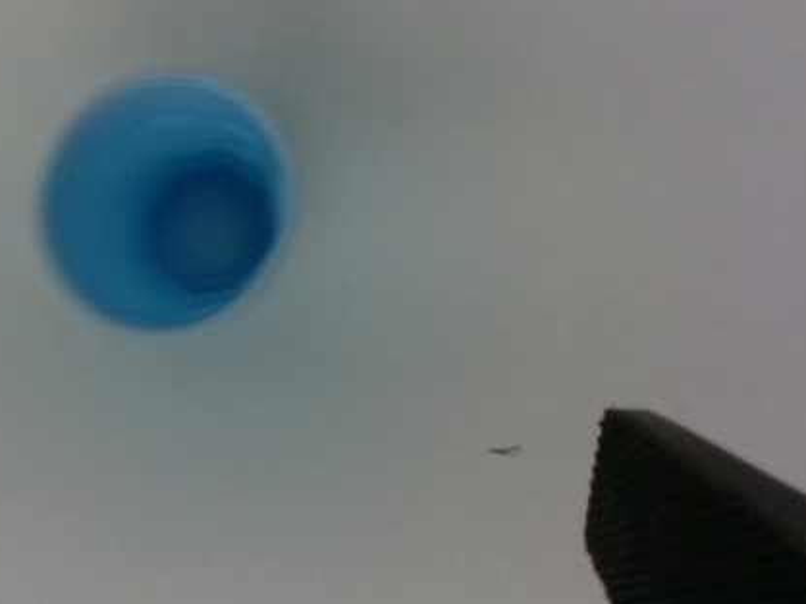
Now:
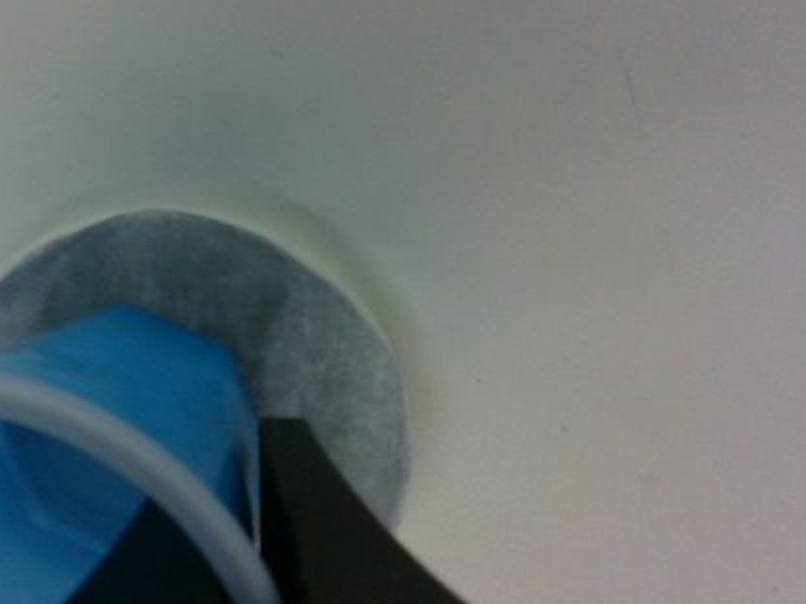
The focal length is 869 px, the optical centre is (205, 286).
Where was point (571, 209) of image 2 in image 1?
out of view
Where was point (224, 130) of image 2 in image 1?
out of view
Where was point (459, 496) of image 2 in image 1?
out of view
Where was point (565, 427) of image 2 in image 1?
out of view
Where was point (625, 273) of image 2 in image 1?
out of view
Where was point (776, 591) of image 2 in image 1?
out of view
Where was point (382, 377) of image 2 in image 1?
out of view
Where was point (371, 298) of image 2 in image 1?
out of view
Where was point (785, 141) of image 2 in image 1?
out of view
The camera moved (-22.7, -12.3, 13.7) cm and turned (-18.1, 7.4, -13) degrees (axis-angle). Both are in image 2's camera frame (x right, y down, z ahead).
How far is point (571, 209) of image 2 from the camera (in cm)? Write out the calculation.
Match in image 1: out of view, so can't triangulate
Estimated depth ≈ 14.1 cm
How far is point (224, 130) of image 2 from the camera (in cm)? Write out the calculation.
Match in image 1: out of view, so can't triangulate
Estimated depth ≈ 14.1 cm
